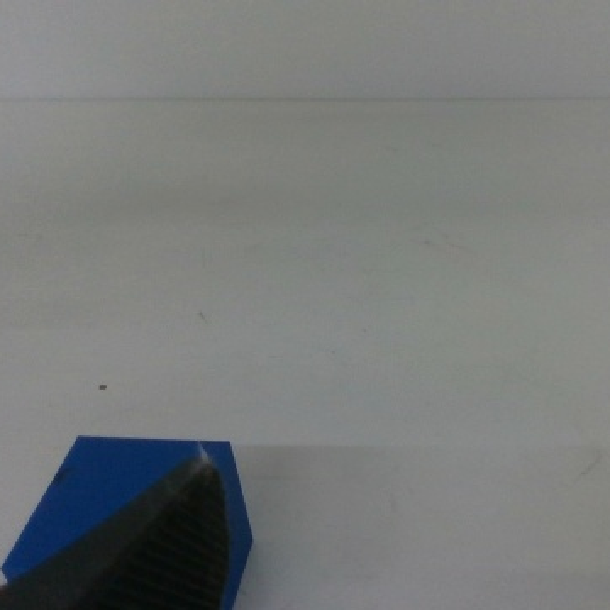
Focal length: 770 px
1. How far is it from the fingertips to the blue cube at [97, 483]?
16.6 cm
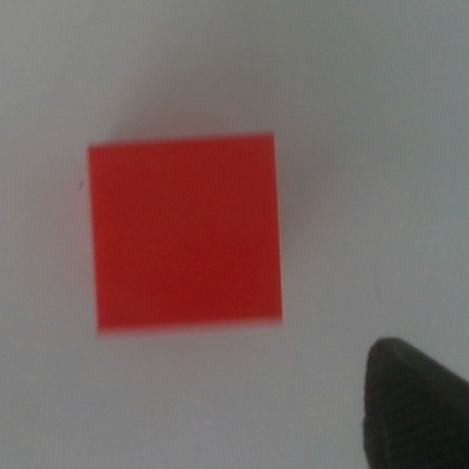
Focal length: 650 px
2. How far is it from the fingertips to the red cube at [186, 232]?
5.9 cm
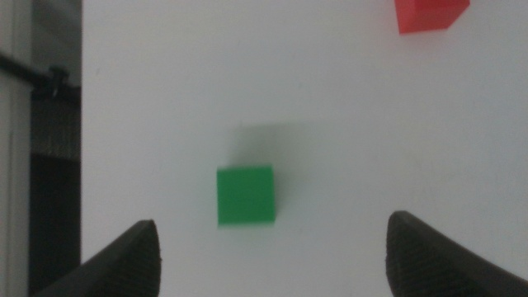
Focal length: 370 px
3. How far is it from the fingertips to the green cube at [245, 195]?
20.4 cm
